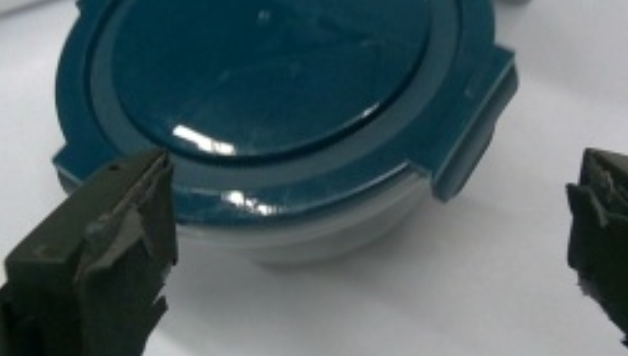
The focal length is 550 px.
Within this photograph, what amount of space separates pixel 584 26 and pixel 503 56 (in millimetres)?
115

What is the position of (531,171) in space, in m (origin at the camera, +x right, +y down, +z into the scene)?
(0.085, -0.003, 0.212)

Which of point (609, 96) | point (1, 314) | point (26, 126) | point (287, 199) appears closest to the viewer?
point (1, 314)

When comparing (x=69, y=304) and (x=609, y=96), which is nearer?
(x=69, y=304)

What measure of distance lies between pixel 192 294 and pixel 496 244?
115 mm

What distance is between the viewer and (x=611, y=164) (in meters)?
0.09

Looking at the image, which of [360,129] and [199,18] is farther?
[199,18]

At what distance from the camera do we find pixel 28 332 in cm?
6.7

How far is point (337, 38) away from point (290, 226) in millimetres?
63

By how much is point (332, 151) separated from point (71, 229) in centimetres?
9.0

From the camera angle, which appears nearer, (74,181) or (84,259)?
(84,259)

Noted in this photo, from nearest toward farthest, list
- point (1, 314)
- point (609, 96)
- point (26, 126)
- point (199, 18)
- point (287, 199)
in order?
point (1, 314), point (287, 199), point (199, 18), point (609, 96), point (26, 126)

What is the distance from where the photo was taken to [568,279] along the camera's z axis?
0.19 metres

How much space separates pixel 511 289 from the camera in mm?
191

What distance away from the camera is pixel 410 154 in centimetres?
14.7

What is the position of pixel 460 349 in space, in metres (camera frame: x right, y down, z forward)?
(0.049, 0.057, 0.184)

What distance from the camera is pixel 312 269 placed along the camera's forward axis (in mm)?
207

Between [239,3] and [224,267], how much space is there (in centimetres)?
9.9

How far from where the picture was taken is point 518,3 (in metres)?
0.26

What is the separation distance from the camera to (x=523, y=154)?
0.709 feet

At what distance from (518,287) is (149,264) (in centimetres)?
14.5

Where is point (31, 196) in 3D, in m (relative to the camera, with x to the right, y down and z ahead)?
(-0.127, 0.008, 0.249)

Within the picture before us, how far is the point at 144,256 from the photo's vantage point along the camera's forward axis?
8.4 centimetres
